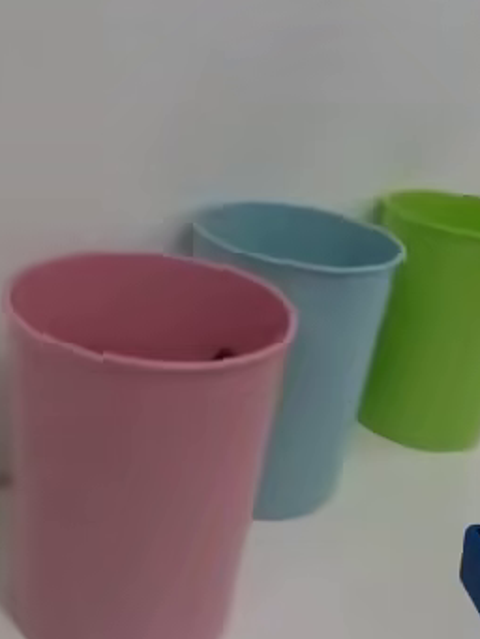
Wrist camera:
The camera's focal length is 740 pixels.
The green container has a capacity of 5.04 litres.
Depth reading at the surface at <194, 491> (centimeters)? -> Approximately 39 cm
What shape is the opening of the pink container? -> Oval
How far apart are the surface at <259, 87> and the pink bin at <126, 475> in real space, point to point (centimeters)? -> Approximately 36 cm
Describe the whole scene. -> Three open-topped bins, one pink, one light blue and one green, stand in a row on a pale surface in front of a plain, light wall. The pink one is nearest the camera and the green one is partly cut off at the right. A small part of a dark blue object shows at the lower right edge.
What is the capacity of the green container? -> The green container has a capacity of 5.04 litres.
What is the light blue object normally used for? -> It is normally used for holding rubbish.
